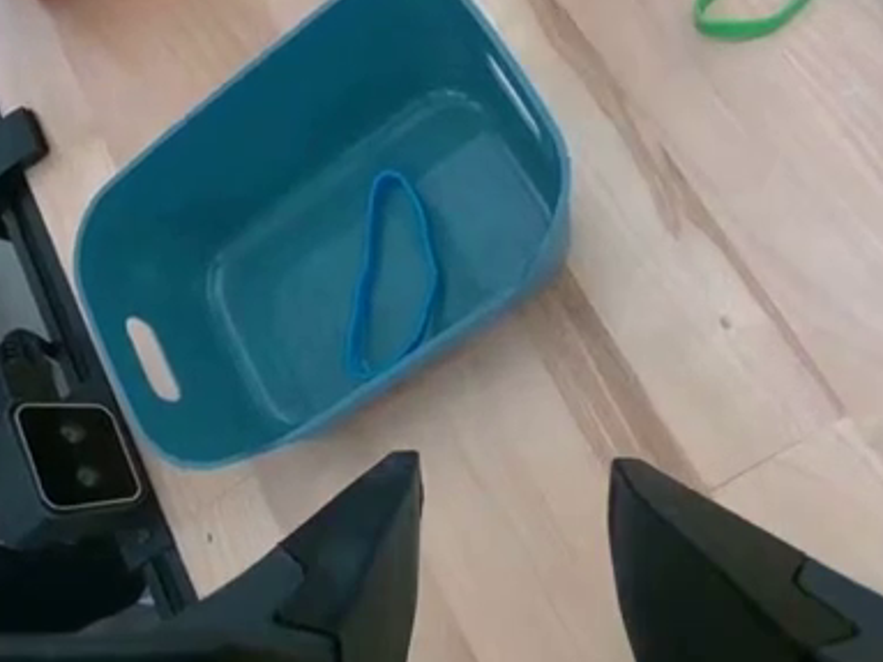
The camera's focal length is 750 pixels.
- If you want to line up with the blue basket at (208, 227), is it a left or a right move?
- left
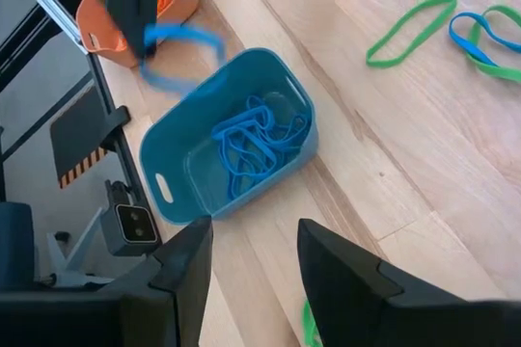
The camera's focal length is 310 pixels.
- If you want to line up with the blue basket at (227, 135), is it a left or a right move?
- left
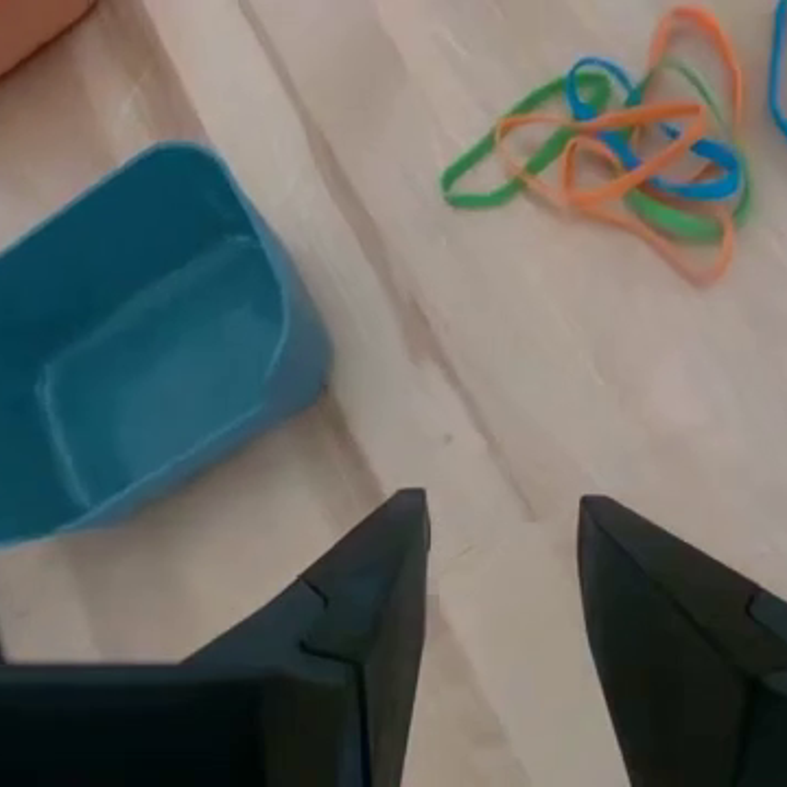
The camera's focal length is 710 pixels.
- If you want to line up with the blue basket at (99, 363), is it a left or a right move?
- left
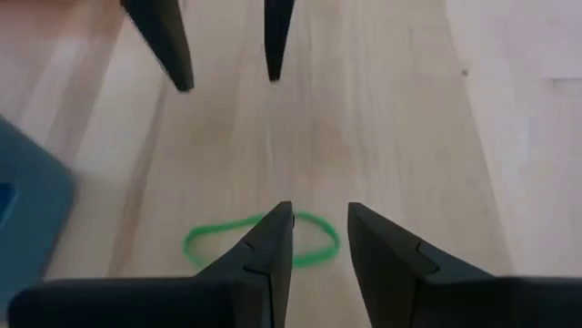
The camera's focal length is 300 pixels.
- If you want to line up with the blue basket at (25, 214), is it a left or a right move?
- left
